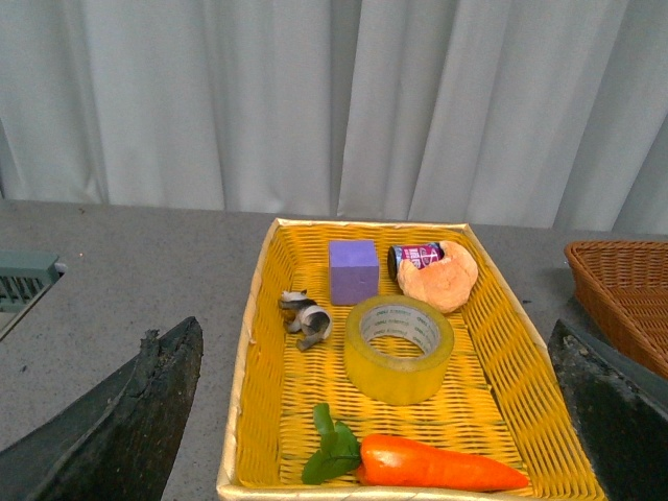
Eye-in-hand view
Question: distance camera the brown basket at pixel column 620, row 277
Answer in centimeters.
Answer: The brown basket at pixel column 620, row 277 sits about 58.3 centimeters away.

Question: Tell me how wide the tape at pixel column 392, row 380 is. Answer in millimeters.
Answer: That'd be about 100 millimeters.

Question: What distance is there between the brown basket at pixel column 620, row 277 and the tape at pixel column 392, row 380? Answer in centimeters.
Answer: roughly 41.0 centimeters

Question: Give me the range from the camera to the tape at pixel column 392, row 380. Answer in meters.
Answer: It's 0.386 meters away.

